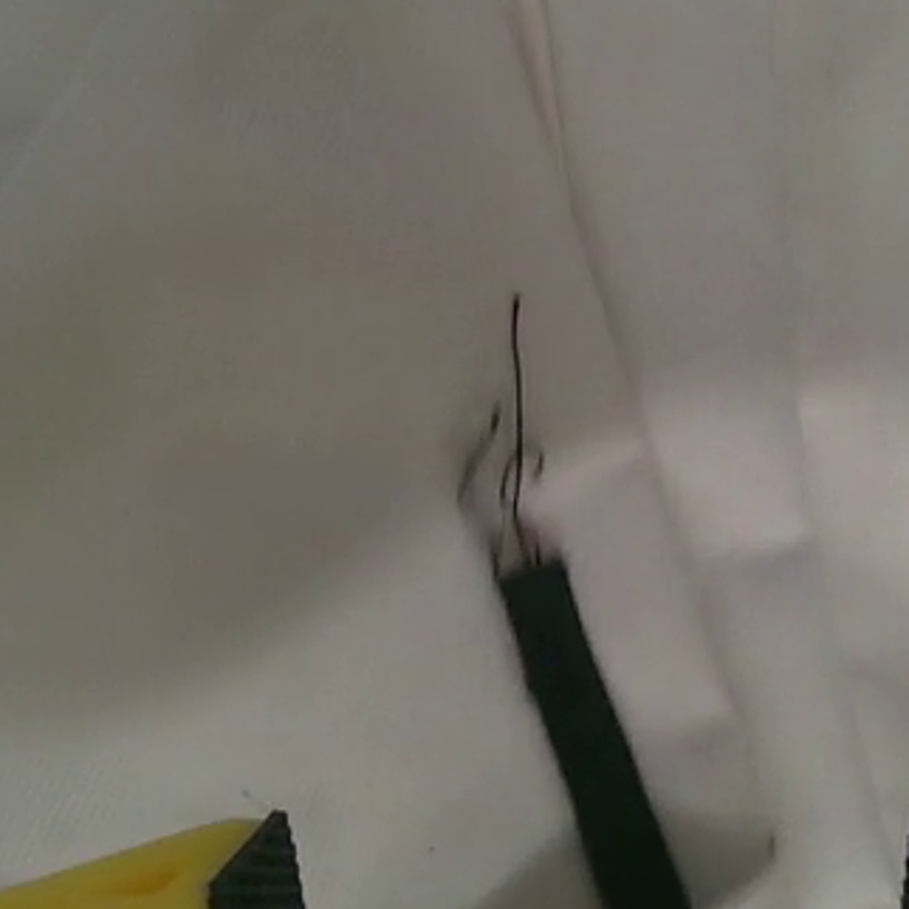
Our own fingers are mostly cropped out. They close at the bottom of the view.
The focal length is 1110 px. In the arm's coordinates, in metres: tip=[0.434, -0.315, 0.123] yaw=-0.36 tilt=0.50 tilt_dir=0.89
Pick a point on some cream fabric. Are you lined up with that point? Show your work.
Cream fabric: at (145, 131)
Where the gripper would land: (531, 738)
Offset right in the image ≈ -0.048 m
Offset up in the image ≈ 0.079 m
Image right, in the arm's axes = (cos(yaw), sin(yaw)) = (cos(-0.36), sin(-0.36)) = (0.936, -0.352)
Image up, in the arm's axes = (-sin(yaw), cos(yaw)) = (0.352, 0.936)
Move = offset right × image right + offset up × image up = -0.048 × (0.936, -0.352) + 0.079 × (0.352, 0.936) = (-0.017, 0.091) m
New position = tip + move = (0.434, -0.315) + (-0.017, 0.091) = (0.417, -0.224) m
Length of the move = √((-0.017)² + 0.091²) = 0.093 m
Lined up (within 0.02 m)? 0.093 ≥ 0.02, so no
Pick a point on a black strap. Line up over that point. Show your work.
Black strap: at (642, 887)
Where the gripper would land: (531, 738)
Offset right in the image ≈ 0.014 m
Offset up in the image ≈ -0.019 m
Image right, in the arm's axes = (cos(yaw), sin(yaw)) = (cos(-0.36), sin(-0.36)) = (0.936, -0.352)
Image up, in the arm's axes = (-sin(yaw), cos(yaw)) = (0.352, 0.936)
Move = offset right × image right + offset up × image up = 0.014 × (0.936, -0.352) + (-0.019) × (0.352, 0.936) = (0.006, -0.023) m
New position = tip + move = (0.434, -0.315) + (0.006, -0.023) = (0.440, -0.338) m
Length of the move = √(0.006² + (-0.023)²) = 0.024 m
Lined up before moving (within 0.02 m)? 0.024 ≥ 0.02, so no
